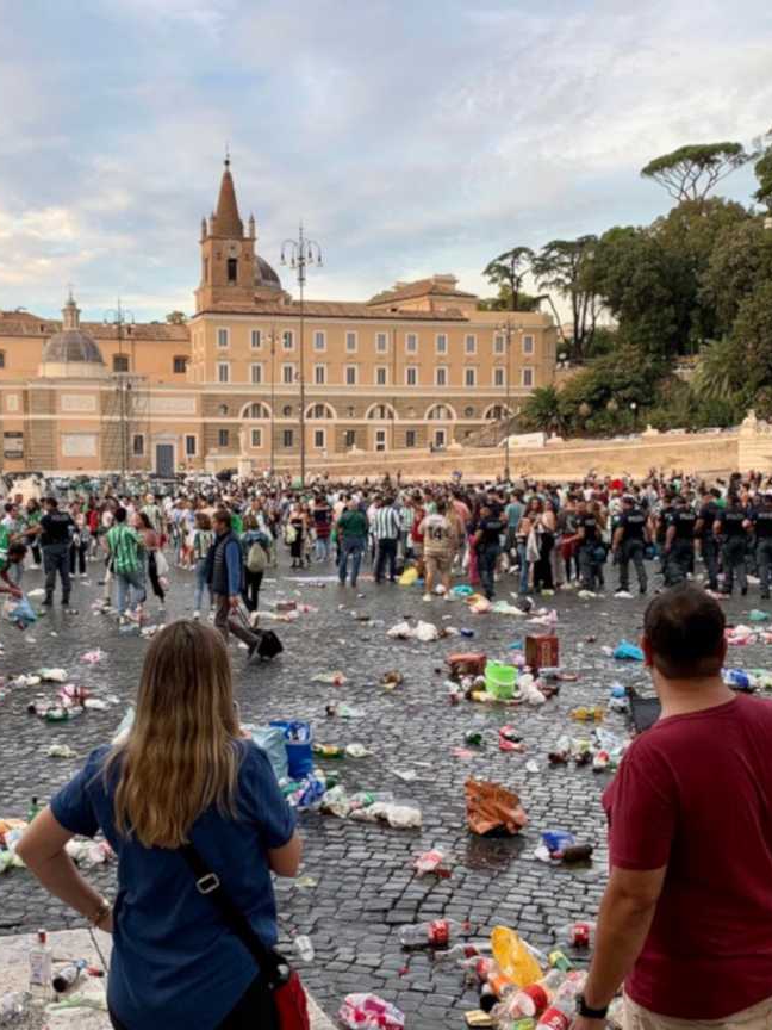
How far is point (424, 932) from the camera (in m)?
4.699
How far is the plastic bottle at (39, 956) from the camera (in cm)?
376.4
